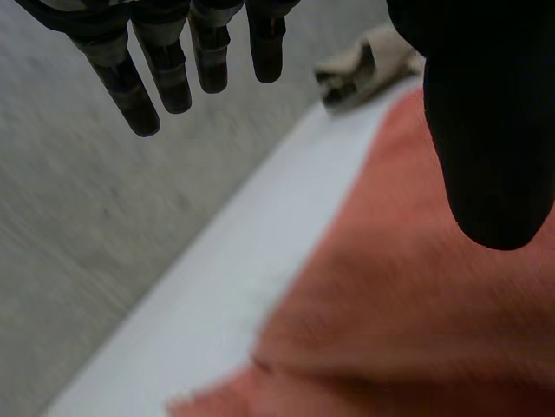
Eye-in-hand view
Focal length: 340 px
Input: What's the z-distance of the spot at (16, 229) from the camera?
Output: ~20.2 in.
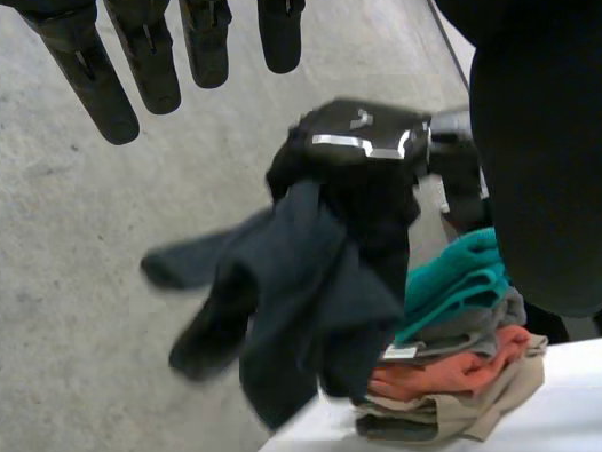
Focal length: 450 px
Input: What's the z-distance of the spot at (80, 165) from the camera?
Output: ~28.0 in.
